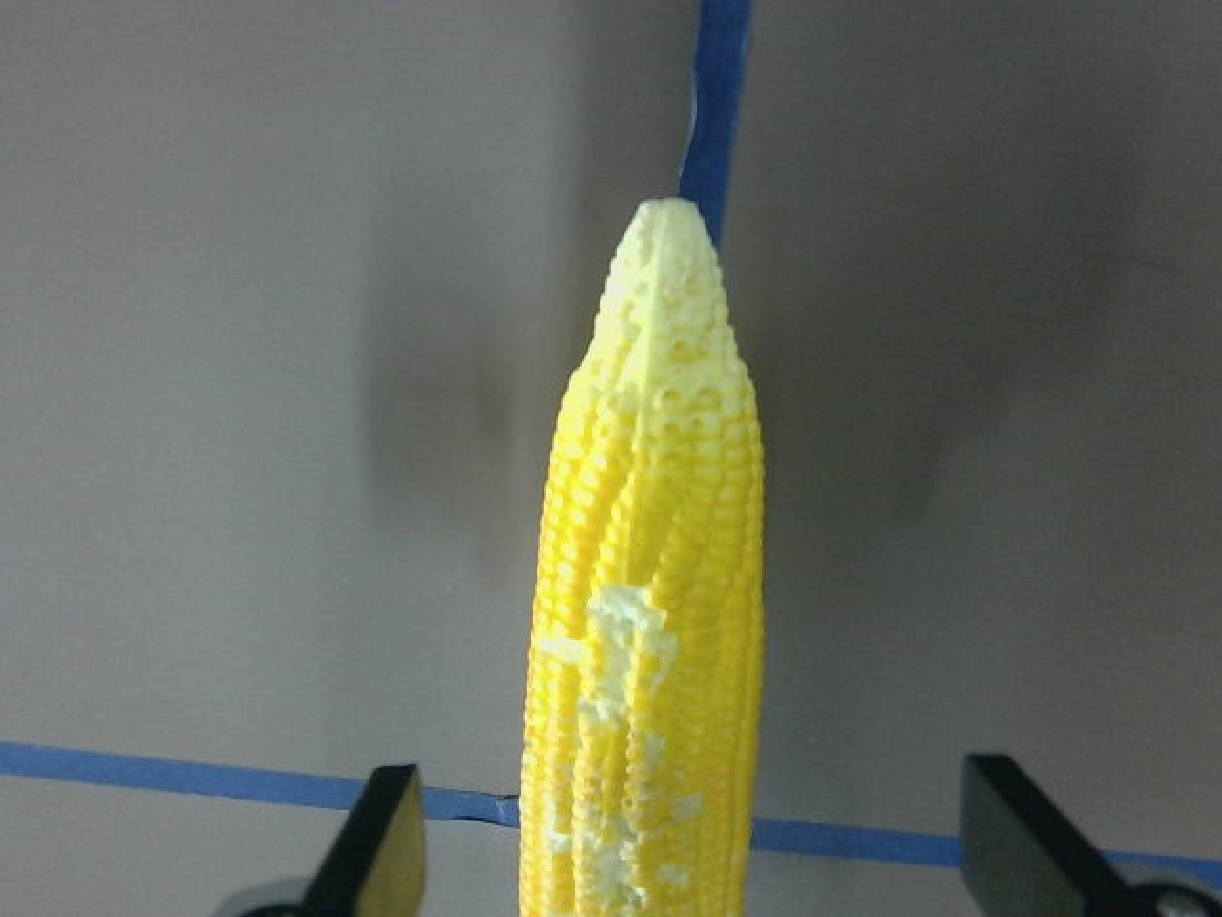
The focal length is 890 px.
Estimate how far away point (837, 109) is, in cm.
18.0
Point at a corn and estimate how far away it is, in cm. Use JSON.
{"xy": [646, 631], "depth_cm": 16.6}
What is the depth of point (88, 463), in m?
0.207
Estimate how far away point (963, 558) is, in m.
0.209
